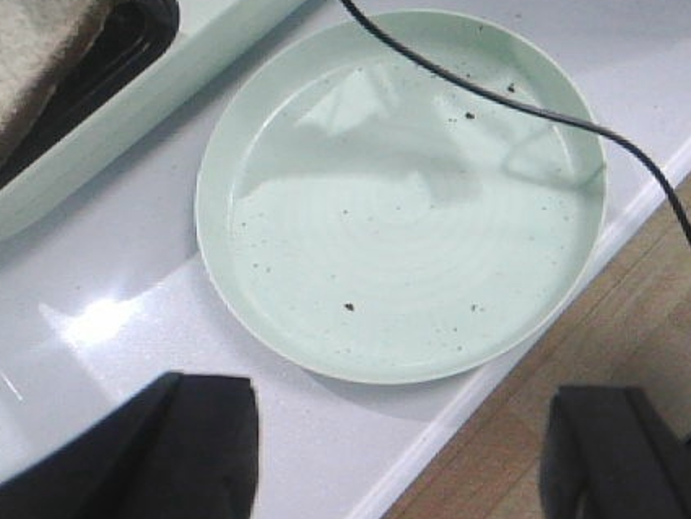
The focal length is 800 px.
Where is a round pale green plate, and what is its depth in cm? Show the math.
Position in the image: (395, 223)
Edges: (212, 141), (559, 304)
Apparent size = √((559 - 212)² + (304 - 141)²) = 383 px
True size ≈ 17.9 cm
Distance from the camera = focal length · true size / apparent size = 800 · 17.9 / 383 = 37.4 cm
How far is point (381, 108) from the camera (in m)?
0.392
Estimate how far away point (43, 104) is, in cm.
32.8
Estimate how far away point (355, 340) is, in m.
0.351
